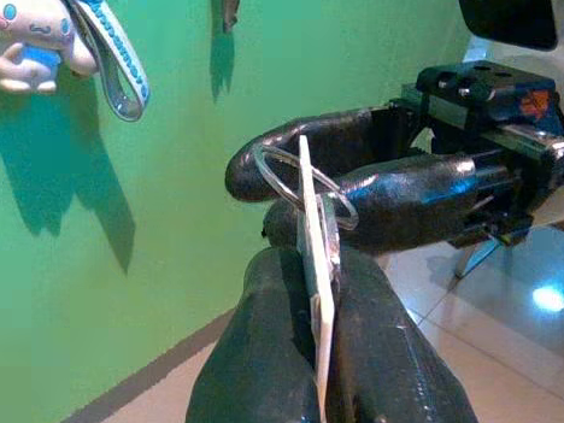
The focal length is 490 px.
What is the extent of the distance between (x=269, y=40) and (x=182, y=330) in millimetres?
208

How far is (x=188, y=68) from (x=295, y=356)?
220 mm

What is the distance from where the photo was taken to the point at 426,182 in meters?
0.137

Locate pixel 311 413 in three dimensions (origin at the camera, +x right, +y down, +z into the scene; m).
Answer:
(0.004, 0.025, 0.060)

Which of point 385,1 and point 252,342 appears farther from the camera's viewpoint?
point 385,1

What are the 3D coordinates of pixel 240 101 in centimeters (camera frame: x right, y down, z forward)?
(-2.5, -6.5, 29.9)

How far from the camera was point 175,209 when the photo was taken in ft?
0.965

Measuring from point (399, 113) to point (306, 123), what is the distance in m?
0.034

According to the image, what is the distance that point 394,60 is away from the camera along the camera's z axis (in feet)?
1.385

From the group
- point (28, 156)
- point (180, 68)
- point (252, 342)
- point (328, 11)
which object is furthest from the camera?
point (328, 11)

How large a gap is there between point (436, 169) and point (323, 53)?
22.4cm

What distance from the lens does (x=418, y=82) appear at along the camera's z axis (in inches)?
6.86

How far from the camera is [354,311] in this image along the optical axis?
7.1 cm

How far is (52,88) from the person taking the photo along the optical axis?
7.11 inches

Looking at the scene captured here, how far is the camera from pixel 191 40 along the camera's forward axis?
0.825 feet

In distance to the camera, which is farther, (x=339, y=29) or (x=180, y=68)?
(x=339, y=29)

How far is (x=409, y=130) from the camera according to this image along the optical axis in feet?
0.583

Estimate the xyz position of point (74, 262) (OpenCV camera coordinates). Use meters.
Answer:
(-0.107, 0.026, 0.251)

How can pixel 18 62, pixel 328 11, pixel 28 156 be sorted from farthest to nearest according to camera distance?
pixel 328 11 > pixel 28 156 > pixel 18 62

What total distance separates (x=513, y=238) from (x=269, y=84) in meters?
0.193

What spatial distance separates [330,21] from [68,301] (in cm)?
24.1

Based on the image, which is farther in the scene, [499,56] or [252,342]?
[499,56]

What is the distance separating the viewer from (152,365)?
13.64 inches
